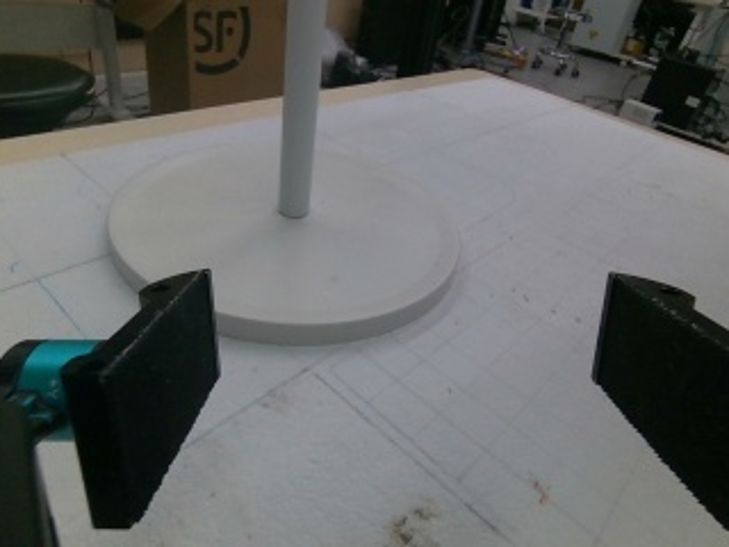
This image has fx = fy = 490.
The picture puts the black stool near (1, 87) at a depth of 91.4 cm.
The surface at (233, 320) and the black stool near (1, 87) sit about 100.8 cm from each other.
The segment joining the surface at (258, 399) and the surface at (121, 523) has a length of 13.0 cm.
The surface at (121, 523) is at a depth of 6.9 cm.
